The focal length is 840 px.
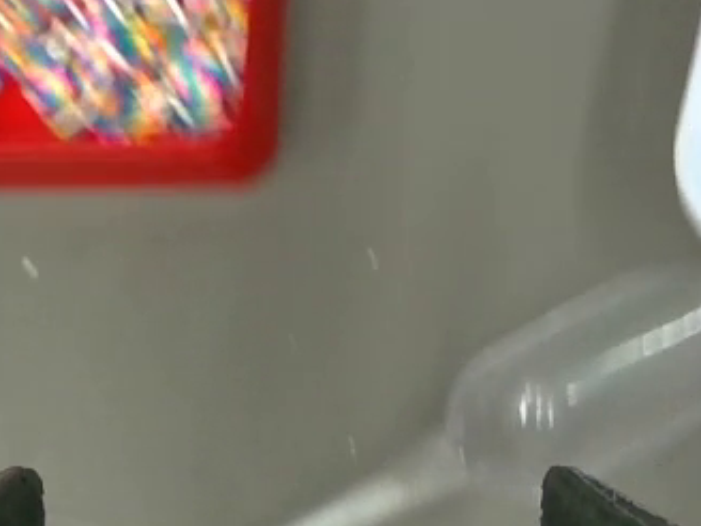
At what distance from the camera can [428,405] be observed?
1.197 ft

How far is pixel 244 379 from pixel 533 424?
129 mm

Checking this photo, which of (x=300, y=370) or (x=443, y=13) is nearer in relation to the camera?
(x=300, y=370)

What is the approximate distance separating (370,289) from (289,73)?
0.365 ft

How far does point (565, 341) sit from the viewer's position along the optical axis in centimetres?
36.3

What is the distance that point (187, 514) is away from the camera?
0.368m

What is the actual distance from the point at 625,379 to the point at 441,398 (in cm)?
7.8

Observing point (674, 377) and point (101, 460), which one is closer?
point (674, 377)

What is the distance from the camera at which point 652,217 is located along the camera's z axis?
37.0cm

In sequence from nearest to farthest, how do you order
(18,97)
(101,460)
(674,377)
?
(674,377), (101,460), (18,97)

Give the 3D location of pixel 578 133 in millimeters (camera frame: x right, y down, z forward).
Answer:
(100, -56, 383)

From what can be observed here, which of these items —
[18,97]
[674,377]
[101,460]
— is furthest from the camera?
[18,97]

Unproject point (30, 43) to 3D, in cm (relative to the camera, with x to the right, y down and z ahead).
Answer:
(-15.6, -10.6, 41.5)

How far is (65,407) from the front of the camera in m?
0.387

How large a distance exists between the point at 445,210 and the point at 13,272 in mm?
210

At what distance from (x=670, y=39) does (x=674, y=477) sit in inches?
7.50

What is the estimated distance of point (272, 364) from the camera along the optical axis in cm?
37.8

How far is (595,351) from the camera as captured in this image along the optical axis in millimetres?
361

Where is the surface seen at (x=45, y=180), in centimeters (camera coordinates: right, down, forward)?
(-14.5, -3.9, 40.0)

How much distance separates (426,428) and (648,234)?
12.7 cm

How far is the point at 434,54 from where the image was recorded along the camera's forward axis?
0.400 meters

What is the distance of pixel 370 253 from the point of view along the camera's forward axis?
38.3 cm

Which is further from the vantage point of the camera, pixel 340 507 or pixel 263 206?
pixel 263 206
